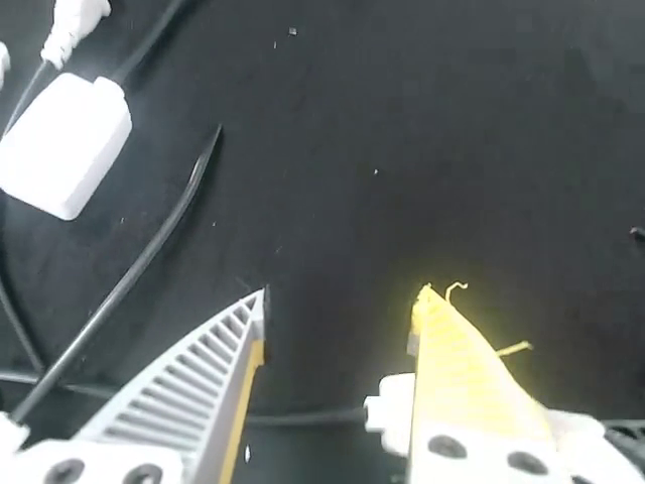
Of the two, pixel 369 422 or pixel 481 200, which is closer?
pixel 369 422

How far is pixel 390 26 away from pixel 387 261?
0.419 feet

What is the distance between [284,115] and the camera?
0.691 ft

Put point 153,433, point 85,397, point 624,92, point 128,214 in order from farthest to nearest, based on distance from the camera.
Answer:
point 624,92, point 128,214, point 85,397, point 153,433

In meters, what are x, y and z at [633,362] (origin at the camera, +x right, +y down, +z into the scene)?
(0.147, 0.057, 0.209)

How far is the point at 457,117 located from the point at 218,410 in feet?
0.638

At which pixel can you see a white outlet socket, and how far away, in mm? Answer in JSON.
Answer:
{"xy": [66, 146], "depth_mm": 164}

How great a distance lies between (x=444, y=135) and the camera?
0.226 m

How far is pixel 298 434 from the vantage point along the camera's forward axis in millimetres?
170

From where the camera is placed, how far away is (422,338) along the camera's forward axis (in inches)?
4.15

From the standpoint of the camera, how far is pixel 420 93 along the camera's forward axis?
231 mm

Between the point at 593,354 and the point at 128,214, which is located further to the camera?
the point at 593,354

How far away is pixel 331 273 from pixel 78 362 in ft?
0.326

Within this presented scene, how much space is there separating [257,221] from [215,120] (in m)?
0.050

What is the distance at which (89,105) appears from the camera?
171 millimetres

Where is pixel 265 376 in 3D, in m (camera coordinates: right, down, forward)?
(-0.017, 0.053, 0.174)

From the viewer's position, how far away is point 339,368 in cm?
18.0

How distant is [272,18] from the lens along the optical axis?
22.6 centimetres
